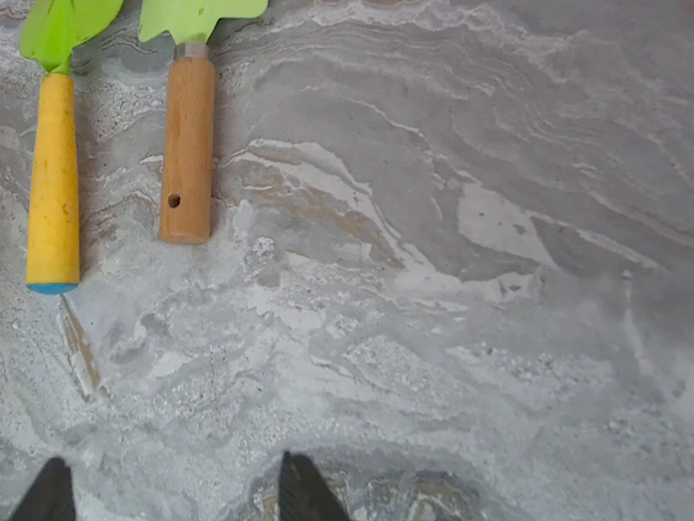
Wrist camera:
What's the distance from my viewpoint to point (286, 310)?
about 22.1 centimetres

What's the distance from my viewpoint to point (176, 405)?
about 22.0 centimetres

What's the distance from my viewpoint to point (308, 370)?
about 21.6 centimetres

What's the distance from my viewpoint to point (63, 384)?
about 22.6 centimetres

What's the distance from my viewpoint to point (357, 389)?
about 21.3 centimetres

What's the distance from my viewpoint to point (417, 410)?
about 21.1 centimetres

